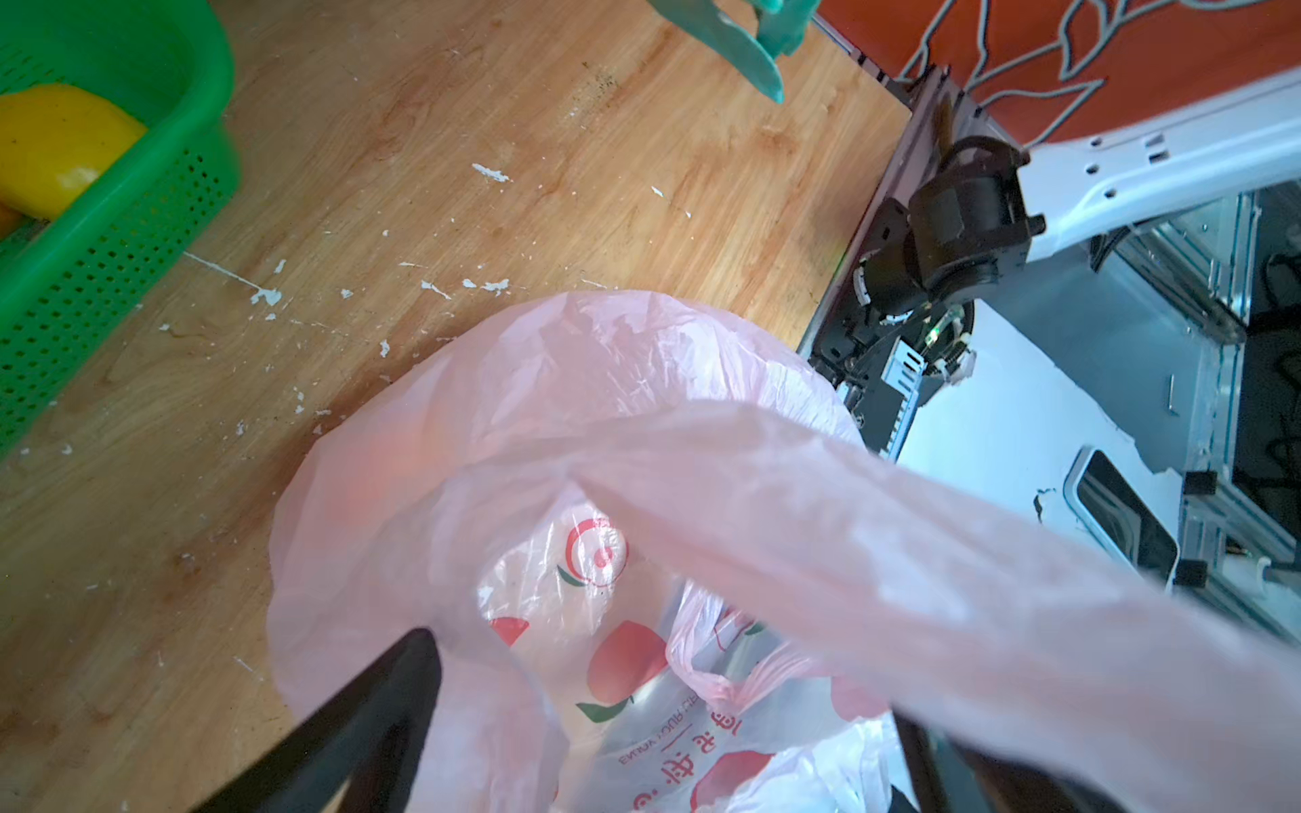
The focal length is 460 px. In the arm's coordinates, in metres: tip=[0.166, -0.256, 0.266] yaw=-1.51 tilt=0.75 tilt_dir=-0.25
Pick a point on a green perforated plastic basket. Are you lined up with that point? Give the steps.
Green perforated plastic basket: pixel (142, 52)
Spot straight below the gripper: (559, 554)
Gap right in the picture ≈ -0.264 m
Gap up in the picture ≈ 0.277 m
Picture right, in the arm's axes = (cos(yaw), sin(yaw)) = (cos(-1.51), sin(-1.51)) = (0.061, -0.998)
Picture up, in the arm's axes = (-sin(yaw), cos(yaw)) = (0.998, 0.061)
Move = gap right × picture right + gap up × picture up = -0.264 × (0.061, -0.998) + 0.277 × (0.998, 0.061) = (0.260, 0.280) m
Target = tip + move = (0.166, -0.256) + (0.260, 0.280) = (0.426, 0.024) m
Distance to move = √(0.260² + 0.280²) = 0.382 m
Lined up (within 0.02 m)? 0.382 ≥ 0.02, so no
